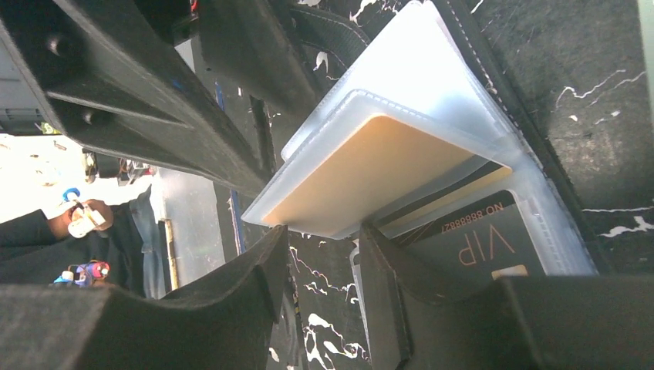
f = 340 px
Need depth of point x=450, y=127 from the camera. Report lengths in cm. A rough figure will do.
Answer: ~9 cm
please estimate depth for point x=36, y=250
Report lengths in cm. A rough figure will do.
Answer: ~88 cm
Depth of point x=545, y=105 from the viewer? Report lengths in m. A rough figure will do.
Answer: ~0.10 m
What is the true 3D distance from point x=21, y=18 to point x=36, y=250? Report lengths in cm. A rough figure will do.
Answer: ~107 cm
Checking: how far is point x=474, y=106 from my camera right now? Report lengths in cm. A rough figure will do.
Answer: ~10 cm
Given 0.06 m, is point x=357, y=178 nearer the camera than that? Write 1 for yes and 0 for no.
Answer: 0
